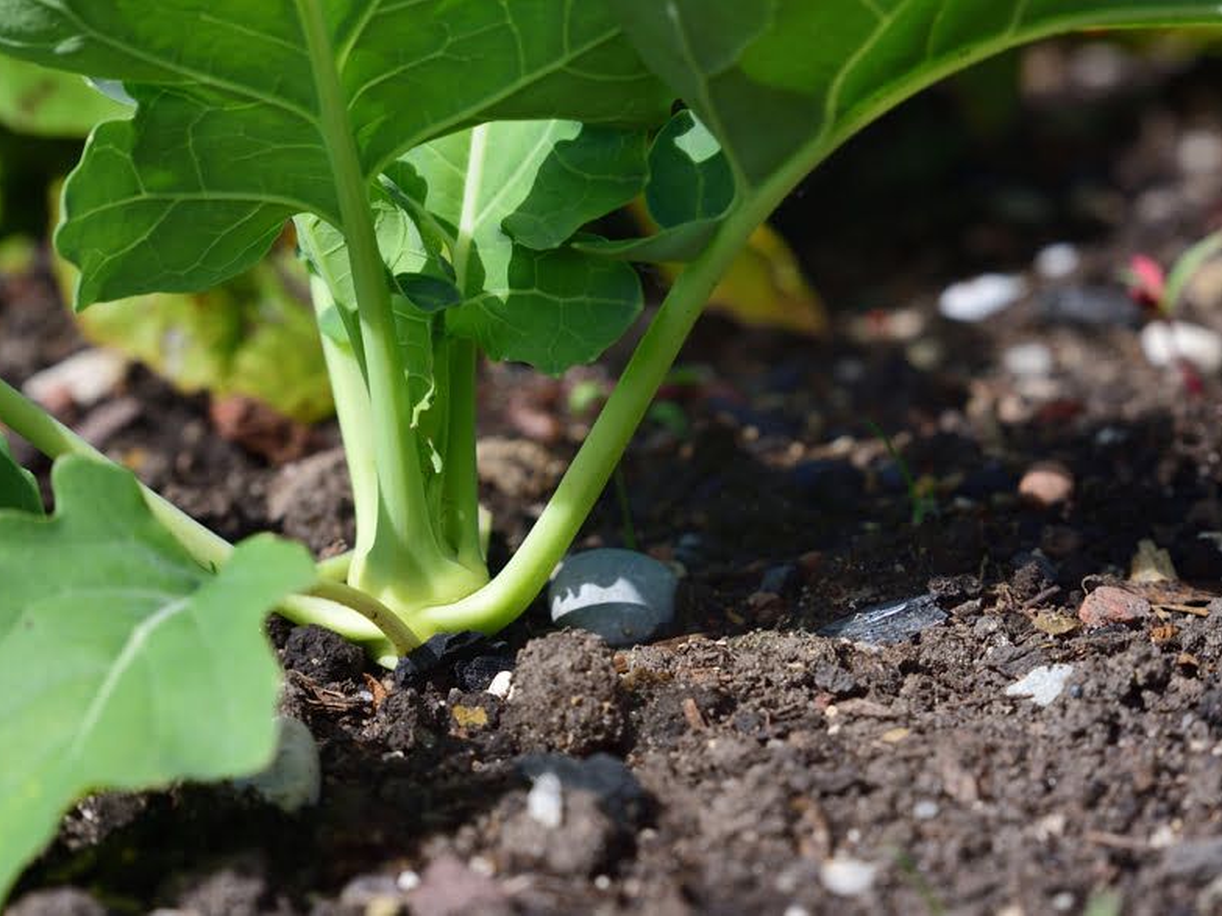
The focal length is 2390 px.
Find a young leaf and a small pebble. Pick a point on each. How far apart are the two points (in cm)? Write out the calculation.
Young leaf: at (545, 214), depth ≈ 42.6 cm
Small pebble: at (614, 595), depth ≈ 44.3 cm
Gap across the image ≈ 7.0 cm
Depth gap = 44.3 - 42.6 = 1.7 cm
Distance = √(gap across the image² + depth gap²) = √(7.0² + 1.7²) = 7.2 cm
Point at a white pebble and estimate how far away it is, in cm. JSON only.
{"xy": [77, 379], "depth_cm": 61.6}
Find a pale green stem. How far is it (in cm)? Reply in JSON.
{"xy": [607, 428], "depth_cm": 41.9}
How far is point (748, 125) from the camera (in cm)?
39.8
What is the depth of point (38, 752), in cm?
35.1
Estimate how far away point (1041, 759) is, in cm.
39.5
